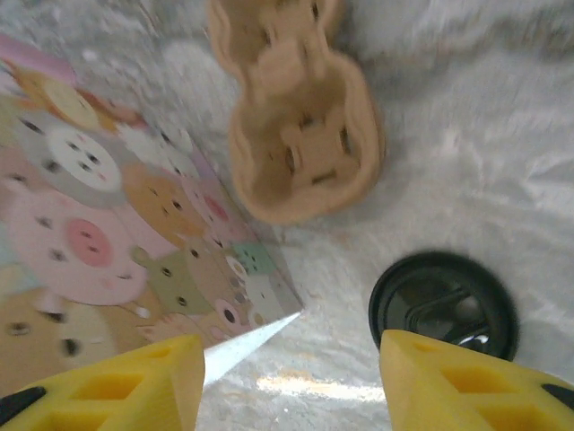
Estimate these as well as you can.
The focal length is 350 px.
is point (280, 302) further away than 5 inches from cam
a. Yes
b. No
a. Yes
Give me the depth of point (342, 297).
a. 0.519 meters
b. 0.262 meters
b. 0.262 meters
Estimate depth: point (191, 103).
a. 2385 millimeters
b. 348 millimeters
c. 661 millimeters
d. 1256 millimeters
b. 348 millimeters
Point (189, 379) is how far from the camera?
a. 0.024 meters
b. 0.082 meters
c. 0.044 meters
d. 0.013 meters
b. 0.082 meters
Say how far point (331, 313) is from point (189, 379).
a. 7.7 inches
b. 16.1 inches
a. 7.7 inches
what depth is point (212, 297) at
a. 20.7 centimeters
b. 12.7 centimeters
a. 20.7 centimeters
